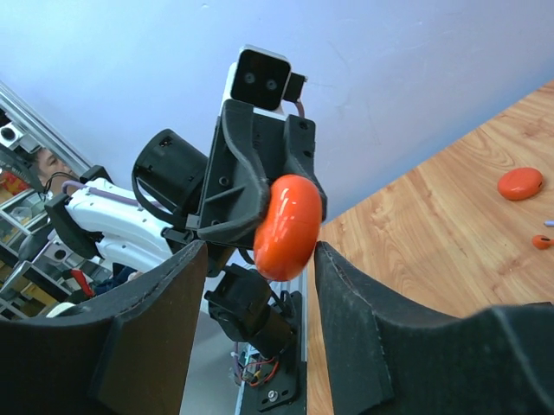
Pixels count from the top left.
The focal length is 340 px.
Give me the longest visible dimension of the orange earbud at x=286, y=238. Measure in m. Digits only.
0.045
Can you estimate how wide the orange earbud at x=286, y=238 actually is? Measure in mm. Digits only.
23
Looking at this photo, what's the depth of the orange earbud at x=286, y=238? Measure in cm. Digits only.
13.3
